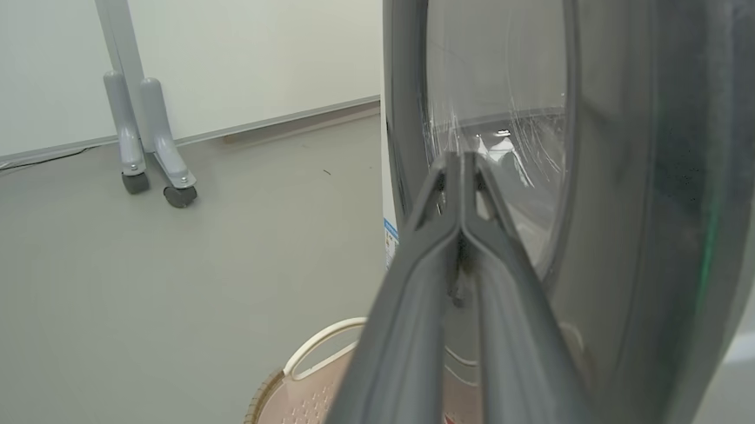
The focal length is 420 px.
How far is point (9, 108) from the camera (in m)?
0.900
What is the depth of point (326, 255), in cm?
81.1
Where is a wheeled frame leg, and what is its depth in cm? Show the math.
Location: (133, 164)
Edge pixels: (115, 70), (137, 192)
Apparent size = √((137 - 115)² + (192 - 70)²) = 124 px
True size ≈ 27.8 cm
Distance from the camera = focal length × true size / apparent size = 420 × 27.8 / 124 = 94.2 cm
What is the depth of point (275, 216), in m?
0.920
